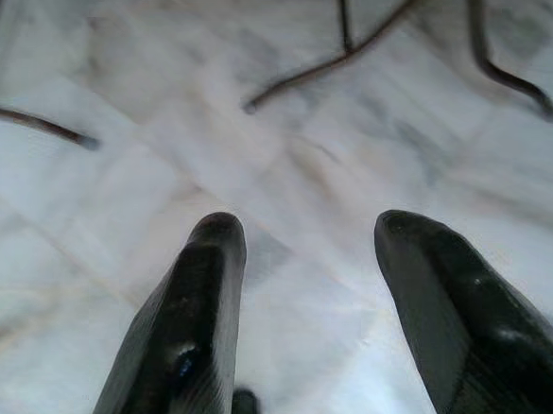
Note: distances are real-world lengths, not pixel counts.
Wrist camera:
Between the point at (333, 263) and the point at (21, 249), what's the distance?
approx 62.5 cm
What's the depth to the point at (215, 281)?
It's about 6.5 cm away.
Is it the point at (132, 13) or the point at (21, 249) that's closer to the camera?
The nearer one is the point at (21, 249).
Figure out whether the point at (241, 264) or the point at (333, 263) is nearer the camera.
The point at (241, 264) is closer to the camera.
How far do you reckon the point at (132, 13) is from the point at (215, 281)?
My estimate is 102.1 cm.
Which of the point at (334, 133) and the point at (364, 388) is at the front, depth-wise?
Looks like the point at (364, 388).
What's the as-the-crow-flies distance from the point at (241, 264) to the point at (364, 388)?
About 63.8 cm, straight-line.
